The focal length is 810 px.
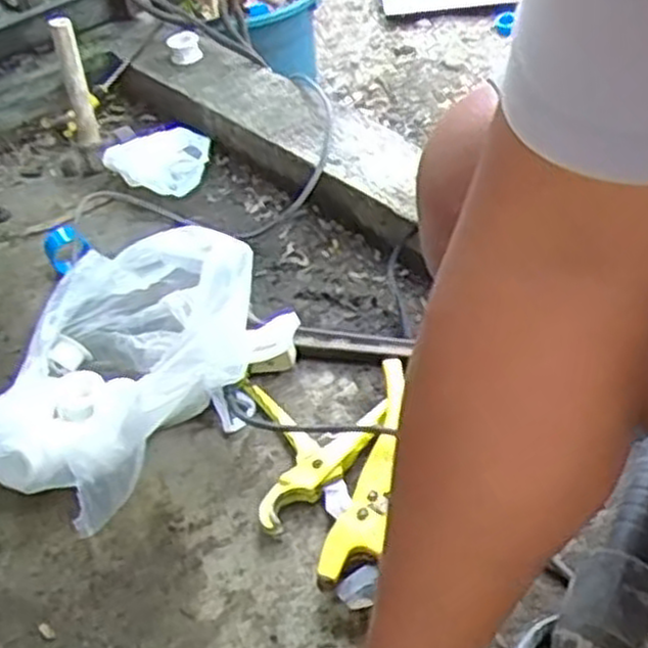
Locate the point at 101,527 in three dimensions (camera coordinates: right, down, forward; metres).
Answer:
(-0.189, 0.174, 0.694)

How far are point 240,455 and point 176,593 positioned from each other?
0.455 ft

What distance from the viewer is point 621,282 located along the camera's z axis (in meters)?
0.282

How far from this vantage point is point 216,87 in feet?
3.651

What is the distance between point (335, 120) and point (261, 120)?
97mm

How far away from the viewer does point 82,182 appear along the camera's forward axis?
1073mm

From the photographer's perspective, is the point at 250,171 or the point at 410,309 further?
the point at 250,171

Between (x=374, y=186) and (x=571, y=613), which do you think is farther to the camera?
(x=374, y=186)

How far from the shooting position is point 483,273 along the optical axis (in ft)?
0.974

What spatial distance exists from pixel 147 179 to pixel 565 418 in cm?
81.8

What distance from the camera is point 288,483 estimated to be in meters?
0.684

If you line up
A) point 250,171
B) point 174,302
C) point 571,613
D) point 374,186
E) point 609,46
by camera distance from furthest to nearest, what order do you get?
point 250,171 → point 374,186 → point 174,302 → point 571,613 → point 609,46

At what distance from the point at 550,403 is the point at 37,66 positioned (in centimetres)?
109.3

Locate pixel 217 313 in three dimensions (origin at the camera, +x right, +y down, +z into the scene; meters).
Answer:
(-0.093, -0.009, 0.712)

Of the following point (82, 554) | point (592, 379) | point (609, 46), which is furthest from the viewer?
point (82, 554)

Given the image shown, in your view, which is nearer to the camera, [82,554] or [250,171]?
[82,554]

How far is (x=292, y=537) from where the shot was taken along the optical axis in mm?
666

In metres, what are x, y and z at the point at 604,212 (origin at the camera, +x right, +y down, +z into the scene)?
(0.095, -0.038, 0.272)

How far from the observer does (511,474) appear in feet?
1.046

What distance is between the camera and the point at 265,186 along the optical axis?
1.024 metres

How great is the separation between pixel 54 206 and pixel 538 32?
0.898m

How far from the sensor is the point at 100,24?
124.1 cm

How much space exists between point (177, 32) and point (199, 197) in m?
0.290
